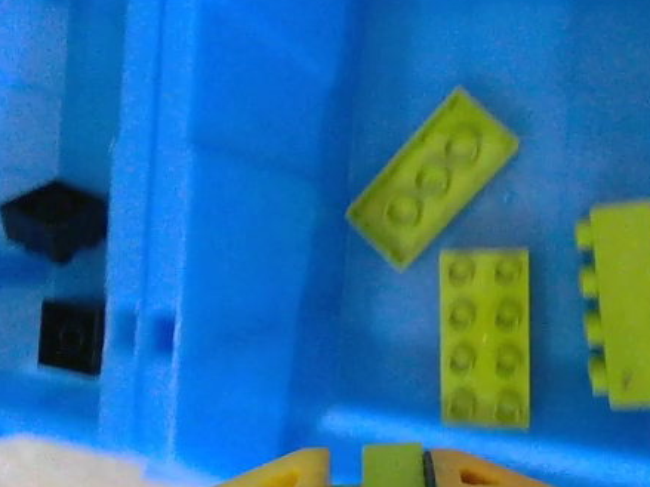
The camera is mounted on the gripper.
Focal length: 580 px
depth of the surface at (94, 478) (centimeters): 29
the surface at (601, 329) depth estimate (centimeters): 18
the surface at (94, 478) ↔ the surface at (397, 165) distance (centimeters): 22
the surface at (373, 156) camera depth (centimeters): 24
the surface at (499, 19) / the surface at (373, 156) distance (centimeters): 7
the surface at (397, 165) or the surface at (61, 388) farther away: surface at (61, 388)
depth separation the surface at (499, 19) to the surface at (18, 142) (centimeters): 6
estimated 3D distance, the surface at (601, 329) to the surface at (61, 388) (centimeters): 22
